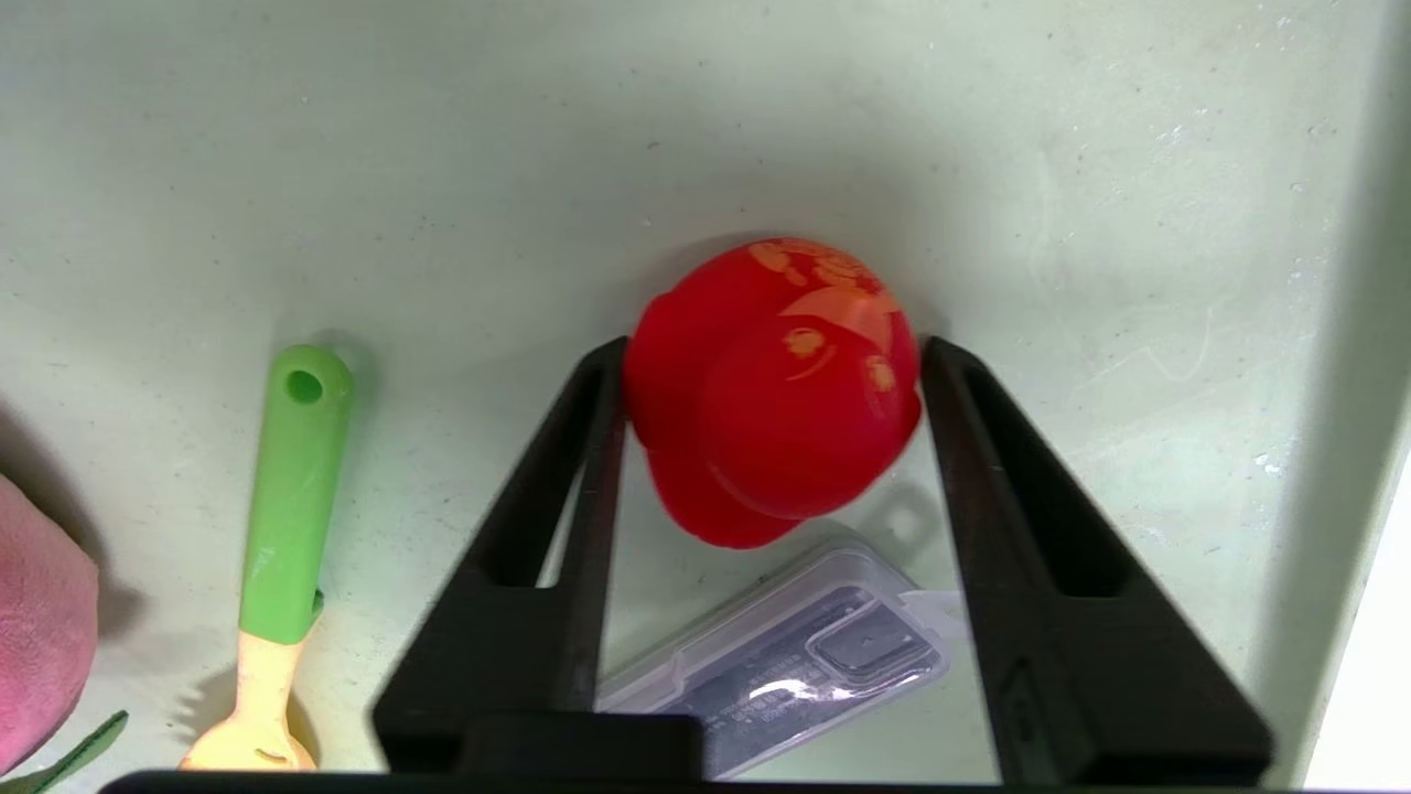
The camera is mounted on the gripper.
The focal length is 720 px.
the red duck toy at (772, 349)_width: 0.047 meters
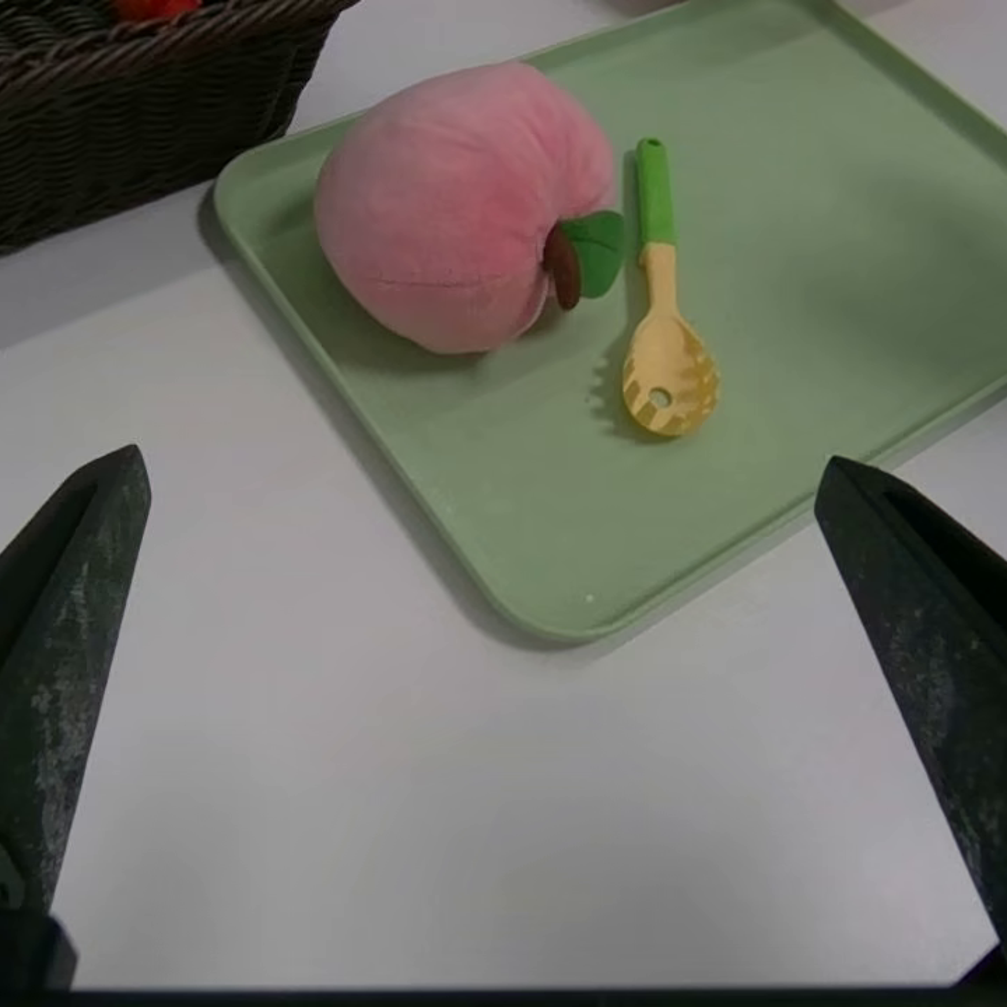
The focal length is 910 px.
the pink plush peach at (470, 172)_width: 0.114 meters
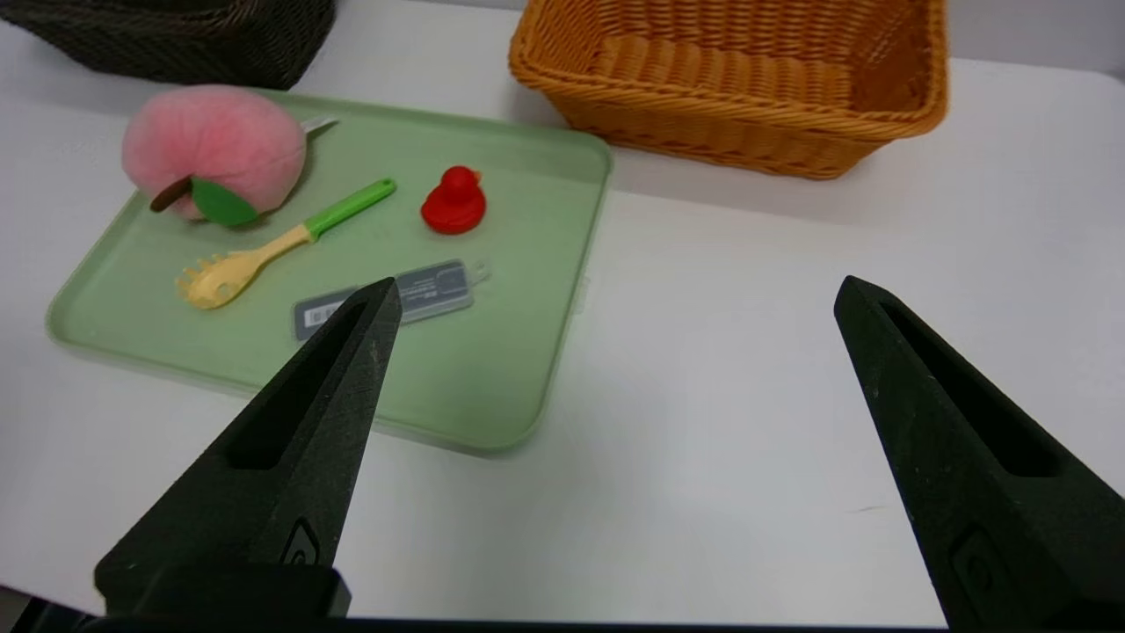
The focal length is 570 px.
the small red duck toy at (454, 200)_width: 0.039 meters
